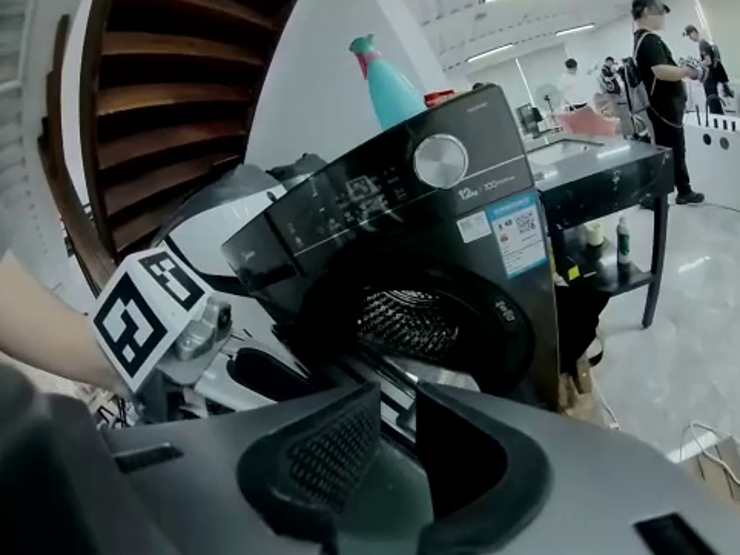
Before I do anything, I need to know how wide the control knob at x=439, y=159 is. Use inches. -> about 2.5 inches
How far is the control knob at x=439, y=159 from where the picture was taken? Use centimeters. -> about 25.1 centimeters
